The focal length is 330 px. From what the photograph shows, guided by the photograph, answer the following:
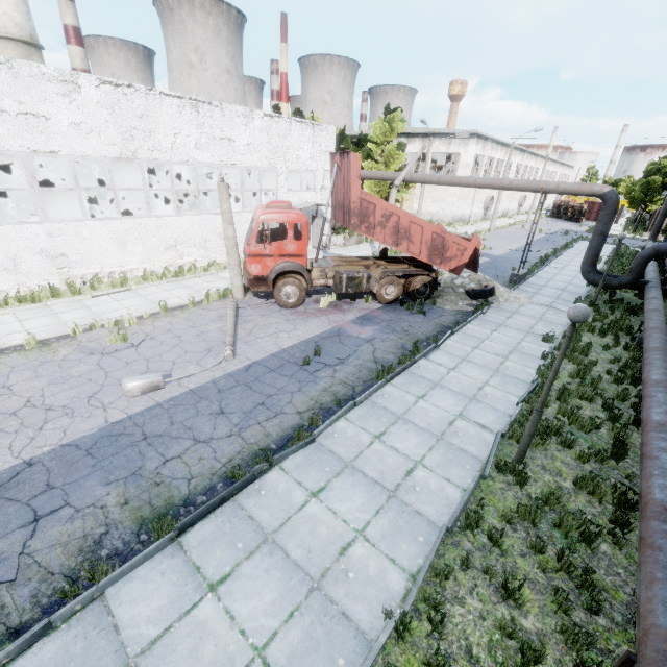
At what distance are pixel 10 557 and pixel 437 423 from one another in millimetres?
7736

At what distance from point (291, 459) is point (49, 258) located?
45.8 feet

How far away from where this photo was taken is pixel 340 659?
396 cm

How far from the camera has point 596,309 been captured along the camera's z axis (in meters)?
15.5

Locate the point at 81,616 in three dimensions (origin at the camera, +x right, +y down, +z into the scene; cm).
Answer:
(-316, 355, 418)

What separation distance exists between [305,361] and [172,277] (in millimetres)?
10154

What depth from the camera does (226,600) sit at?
442 centimetres

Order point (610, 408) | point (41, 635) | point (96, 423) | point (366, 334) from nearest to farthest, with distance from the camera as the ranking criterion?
point (41, 635) → point (96, 423) → point (610, 408) → point (366, 334)

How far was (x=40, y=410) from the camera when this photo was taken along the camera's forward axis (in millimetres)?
7496

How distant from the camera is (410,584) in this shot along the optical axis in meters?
4.73

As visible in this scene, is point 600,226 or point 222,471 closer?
point 222,471

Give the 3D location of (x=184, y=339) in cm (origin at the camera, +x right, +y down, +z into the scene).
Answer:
(-485, 19, 1089)

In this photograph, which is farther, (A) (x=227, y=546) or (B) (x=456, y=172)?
(B) (x=456, y=172)

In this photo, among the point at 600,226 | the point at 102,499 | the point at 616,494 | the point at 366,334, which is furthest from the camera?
the point at 600,226

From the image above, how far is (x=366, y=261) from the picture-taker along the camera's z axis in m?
15.0

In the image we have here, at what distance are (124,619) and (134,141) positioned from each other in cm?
1692

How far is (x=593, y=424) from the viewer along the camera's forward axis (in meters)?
7.77

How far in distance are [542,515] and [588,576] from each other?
989 millimetres

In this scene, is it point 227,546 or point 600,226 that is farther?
point 600,226

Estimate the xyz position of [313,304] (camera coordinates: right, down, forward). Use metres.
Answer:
(-0.87, -1.23, 14.34)

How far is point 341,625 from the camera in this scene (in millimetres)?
4250

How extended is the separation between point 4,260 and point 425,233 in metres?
16.3

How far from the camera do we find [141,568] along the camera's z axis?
4664 millimetres
